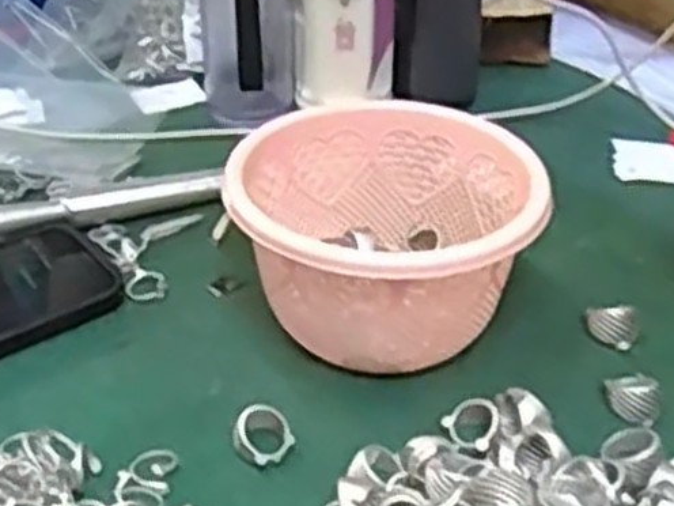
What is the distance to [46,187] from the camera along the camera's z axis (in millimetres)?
657

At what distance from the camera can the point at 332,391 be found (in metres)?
0.519

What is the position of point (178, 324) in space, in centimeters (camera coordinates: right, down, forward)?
(-8.3, 3.7, 55.9)

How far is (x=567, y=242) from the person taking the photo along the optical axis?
2.088ft

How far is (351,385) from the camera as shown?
1.717 feet

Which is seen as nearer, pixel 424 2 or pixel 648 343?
pixel 648 343

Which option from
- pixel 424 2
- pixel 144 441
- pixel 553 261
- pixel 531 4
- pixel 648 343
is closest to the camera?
pixel 144 441

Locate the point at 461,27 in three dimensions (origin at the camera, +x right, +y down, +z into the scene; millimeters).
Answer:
(86, -157, 745)

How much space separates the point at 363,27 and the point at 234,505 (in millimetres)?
365

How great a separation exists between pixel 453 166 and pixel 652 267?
0.133 meters

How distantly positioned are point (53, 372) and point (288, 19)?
12.90 inches

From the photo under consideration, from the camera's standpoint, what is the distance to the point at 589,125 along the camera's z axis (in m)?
0.731

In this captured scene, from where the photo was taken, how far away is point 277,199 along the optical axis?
0.565 meters

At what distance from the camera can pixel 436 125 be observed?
572mm

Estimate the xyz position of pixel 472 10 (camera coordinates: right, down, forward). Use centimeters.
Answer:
(9.3, -16.8, 73.9)

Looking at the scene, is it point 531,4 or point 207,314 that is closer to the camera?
point 207,314

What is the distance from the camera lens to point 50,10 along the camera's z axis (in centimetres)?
82.5

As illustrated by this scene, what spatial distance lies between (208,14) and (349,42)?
100 mm

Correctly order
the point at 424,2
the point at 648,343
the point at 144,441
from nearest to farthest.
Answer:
the point at 144,441 < the point at 648,343 < the point at 424,2

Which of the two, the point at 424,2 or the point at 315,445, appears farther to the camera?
the point at 424,2

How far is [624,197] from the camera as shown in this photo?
0.671 meters

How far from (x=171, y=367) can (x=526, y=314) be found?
0.187 m

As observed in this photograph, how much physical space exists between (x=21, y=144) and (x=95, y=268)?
16.3 cm
